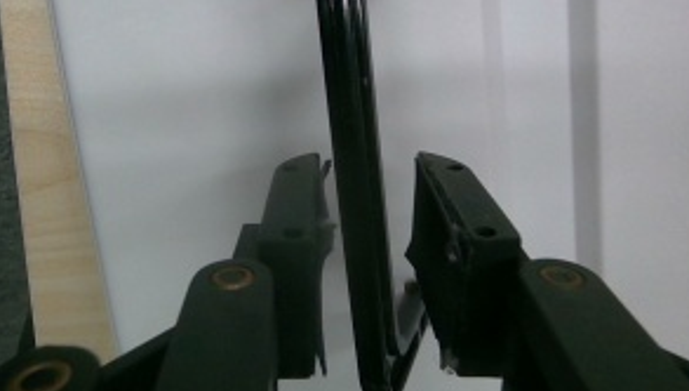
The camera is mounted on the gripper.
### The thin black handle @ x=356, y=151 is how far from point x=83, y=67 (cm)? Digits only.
9.7

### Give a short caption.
A robot gripper reaches around a long black bar in front of a white surface.

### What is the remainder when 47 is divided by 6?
The remainder is 5.

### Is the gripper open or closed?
It's open

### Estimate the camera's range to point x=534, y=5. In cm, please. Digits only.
14.5

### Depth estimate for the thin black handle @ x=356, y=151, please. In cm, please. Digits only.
8.0

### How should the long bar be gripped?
Center the fingers, then close gently

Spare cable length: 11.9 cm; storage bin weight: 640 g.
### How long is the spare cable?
The spare cable is 11.9 cm long.

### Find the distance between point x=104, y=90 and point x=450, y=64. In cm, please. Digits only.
9.8

